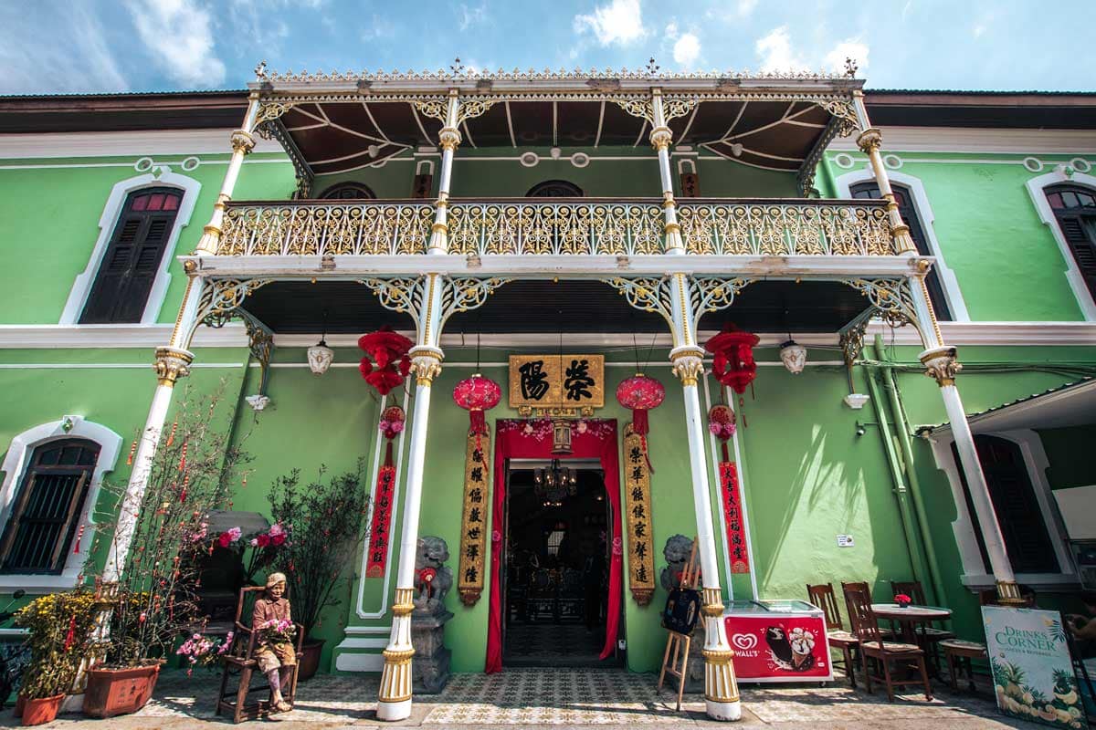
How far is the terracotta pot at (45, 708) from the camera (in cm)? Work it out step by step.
Endpoints: (21, 724), (63, 694)
Physical size ~ 44.1 cm
Size in pixels = sqrt((63 - 21)**2 + (724 - 694)**2) = 52 px
Focal length ~ 510 px
Distance from the camera = focal length * physical size / size in pixels = 510 * 44.1 / 52 = 432.5 cm
